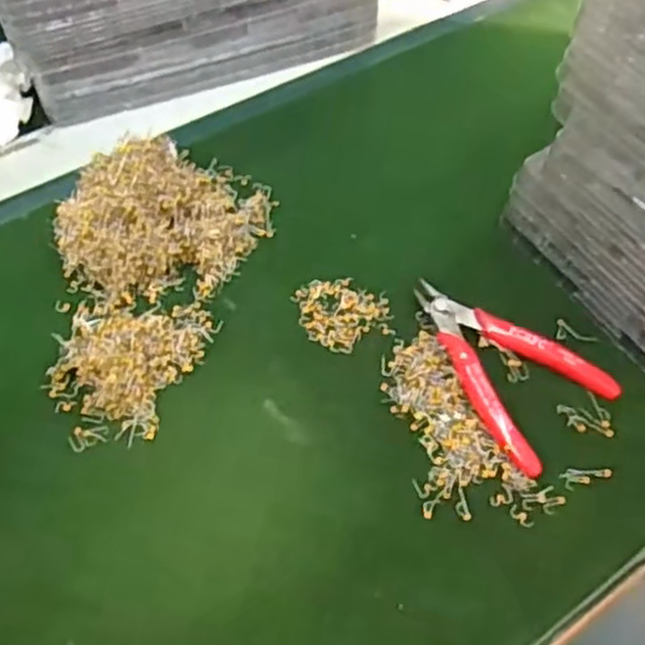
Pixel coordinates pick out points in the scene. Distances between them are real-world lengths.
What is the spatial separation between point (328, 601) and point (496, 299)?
20.7 cm

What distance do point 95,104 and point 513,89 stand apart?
0.30 metres

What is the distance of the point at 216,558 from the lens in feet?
1.27

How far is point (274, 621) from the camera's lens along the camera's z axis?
0.37m

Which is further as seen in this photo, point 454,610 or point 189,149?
point 189,149

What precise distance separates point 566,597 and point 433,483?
0.08 metres

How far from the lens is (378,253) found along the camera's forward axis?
487 millimetres

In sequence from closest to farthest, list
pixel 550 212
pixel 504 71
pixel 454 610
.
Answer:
pixel 454 610 → pixel 550 212 → pixel 504 71

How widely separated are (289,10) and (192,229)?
19.3 cm

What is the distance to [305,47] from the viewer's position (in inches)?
22.41

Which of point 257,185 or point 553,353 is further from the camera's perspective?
point 257,185

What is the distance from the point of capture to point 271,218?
0.49 meters

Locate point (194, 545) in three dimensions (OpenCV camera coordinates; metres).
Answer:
(-0.065, 0.112, 0.391)

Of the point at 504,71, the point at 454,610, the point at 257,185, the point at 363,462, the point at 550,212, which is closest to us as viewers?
the point at 454,610

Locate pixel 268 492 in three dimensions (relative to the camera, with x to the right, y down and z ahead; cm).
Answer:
(-2.8, 8.9, 40.6)

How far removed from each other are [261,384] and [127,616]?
5.41 inches

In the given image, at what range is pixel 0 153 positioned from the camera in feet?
1.70

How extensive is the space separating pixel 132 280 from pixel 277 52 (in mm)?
226

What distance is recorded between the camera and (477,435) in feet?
1.38

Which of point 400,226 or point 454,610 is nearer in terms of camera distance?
point 454,610

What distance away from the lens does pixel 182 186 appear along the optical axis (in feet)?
1.57

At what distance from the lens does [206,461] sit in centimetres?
41.3

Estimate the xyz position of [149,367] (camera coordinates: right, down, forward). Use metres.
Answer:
(-0.096, 0.024, 0.424)
